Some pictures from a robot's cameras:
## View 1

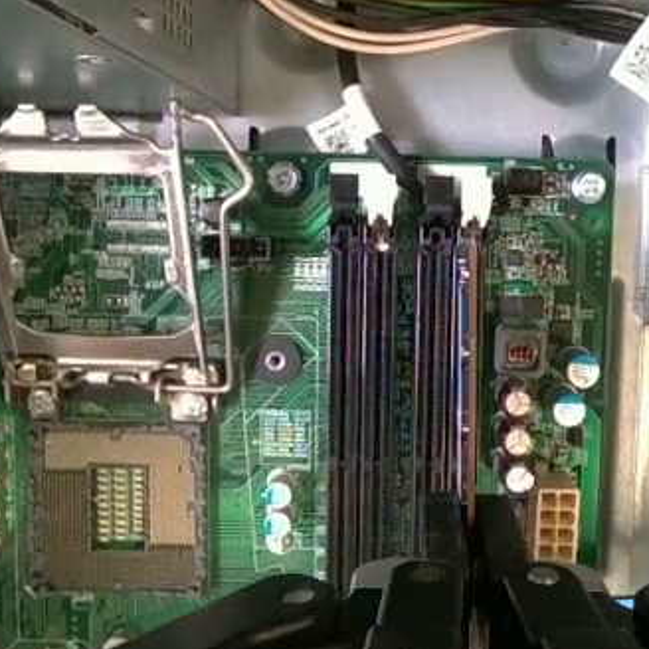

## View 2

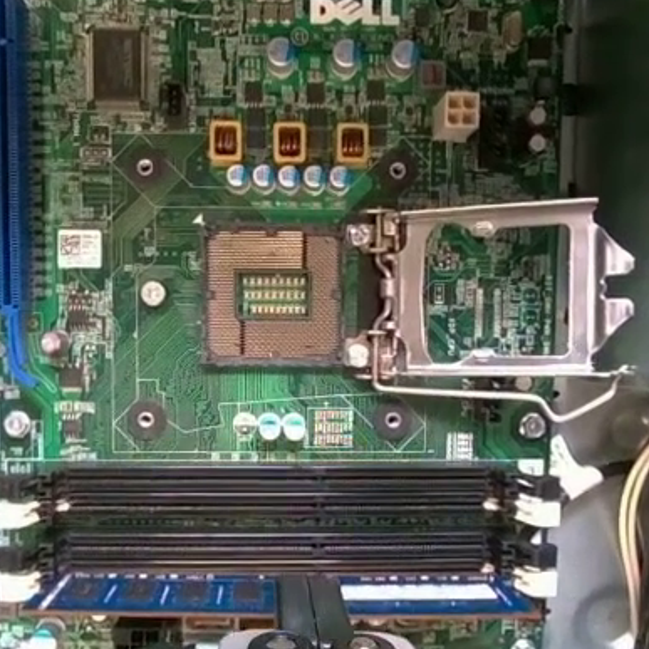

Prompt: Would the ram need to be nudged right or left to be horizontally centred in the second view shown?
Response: right

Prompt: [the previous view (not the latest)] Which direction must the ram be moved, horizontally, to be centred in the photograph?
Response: left

